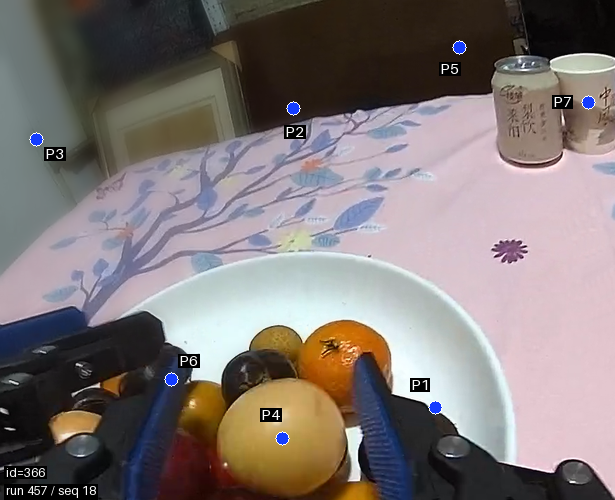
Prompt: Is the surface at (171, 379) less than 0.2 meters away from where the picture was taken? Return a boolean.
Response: true

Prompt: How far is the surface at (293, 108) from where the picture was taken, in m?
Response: 1.304 meters

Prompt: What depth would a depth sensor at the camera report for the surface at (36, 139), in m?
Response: 1.318 meters

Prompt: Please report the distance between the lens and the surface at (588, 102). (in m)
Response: 0.315 meters

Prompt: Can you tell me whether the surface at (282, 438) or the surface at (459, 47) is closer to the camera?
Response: the surface at (282, 438)

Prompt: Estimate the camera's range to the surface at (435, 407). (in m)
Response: 0.188 meters

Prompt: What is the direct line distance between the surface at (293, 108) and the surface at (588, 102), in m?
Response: 1.078 meters

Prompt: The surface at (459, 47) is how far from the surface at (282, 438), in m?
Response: 1.218 meters

